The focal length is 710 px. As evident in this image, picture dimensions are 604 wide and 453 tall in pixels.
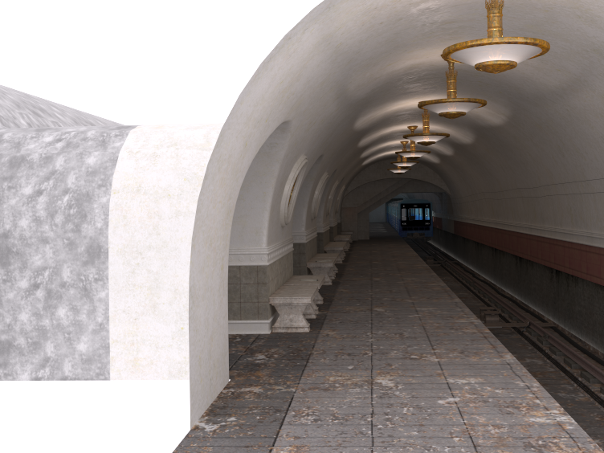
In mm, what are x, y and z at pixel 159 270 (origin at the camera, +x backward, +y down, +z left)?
(-7598, 459, 1501)

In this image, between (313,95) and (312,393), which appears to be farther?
(313,95)

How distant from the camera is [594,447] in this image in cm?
520

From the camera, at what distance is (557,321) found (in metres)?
16.1

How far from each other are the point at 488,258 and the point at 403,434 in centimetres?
2062

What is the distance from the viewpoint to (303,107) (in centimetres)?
881

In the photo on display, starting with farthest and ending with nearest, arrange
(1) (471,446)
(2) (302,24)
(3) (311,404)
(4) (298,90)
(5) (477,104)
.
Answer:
1. (5) (477,104)
2. (4) (298,90)
3. (3) (311,404)
4. (2) (302,24)
5. (1) (471,446)

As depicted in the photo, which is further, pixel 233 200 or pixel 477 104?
pixel 477 104

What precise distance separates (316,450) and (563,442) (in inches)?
73.1

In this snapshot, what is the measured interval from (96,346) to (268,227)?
3322 mm

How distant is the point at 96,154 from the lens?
8009mm

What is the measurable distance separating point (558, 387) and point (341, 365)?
16.0 ft

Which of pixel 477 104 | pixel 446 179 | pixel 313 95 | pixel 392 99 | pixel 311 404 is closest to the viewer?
pixel 311 404

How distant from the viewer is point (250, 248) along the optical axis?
1020cm

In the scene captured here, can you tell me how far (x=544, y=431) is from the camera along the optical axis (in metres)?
5.59

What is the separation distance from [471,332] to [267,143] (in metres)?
3.85

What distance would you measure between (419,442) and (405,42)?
212 inches

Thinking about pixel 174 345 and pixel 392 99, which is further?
pixel 392 99

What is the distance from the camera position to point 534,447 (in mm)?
5239

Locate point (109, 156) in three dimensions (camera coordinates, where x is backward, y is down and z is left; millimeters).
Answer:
(-7979, -783, 2135)

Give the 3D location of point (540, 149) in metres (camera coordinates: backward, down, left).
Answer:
(-14.50, -1.58, -4.94)

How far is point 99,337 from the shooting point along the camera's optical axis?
7676 mm

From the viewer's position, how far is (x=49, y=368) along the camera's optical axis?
7.74m
